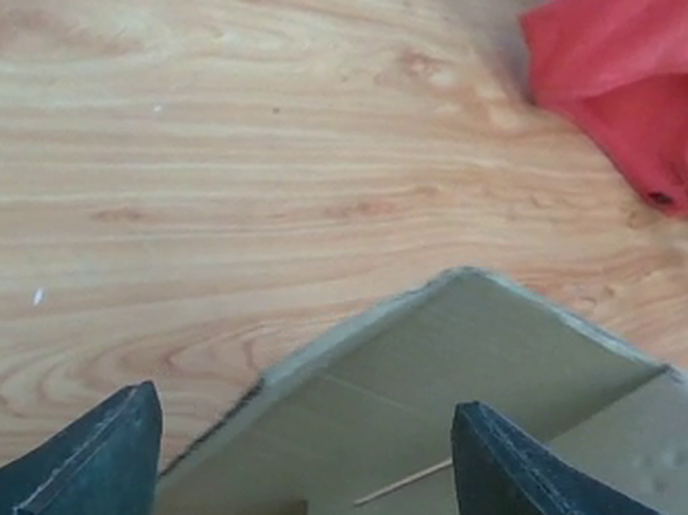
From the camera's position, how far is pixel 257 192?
1.334 feet

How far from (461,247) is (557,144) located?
19.6 cm

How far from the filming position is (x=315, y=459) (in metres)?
0.25

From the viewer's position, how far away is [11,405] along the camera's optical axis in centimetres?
27.7

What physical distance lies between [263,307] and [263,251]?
31 mm

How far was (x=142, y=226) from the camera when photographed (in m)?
0.35

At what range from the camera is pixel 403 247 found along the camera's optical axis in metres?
0.46

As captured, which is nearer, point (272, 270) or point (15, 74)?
point (15, 74)

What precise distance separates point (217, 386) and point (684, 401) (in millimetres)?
193

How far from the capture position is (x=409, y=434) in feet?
0.76

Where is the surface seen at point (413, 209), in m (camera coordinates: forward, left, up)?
(0.484, -0.040, 0.028)

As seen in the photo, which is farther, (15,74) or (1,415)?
(15,74)

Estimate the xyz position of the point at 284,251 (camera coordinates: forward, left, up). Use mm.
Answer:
(399, 29, 3)

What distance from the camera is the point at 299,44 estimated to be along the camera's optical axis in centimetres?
49.2

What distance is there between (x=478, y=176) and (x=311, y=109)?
0.450 feet

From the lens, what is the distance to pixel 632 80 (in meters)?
0.60

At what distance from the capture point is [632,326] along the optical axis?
58.3 cm

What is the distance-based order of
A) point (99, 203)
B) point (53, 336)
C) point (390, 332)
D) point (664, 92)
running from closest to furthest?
point (390, 332), point (53, 336), point (99, 203), point (664, 92)

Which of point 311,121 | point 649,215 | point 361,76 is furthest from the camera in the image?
point 649,215

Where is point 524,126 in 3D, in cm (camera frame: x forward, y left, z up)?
(62.6, -13.5, 9.8)

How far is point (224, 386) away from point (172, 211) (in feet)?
0.28

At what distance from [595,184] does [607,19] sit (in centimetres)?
13.4

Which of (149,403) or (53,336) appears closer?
(149,403)
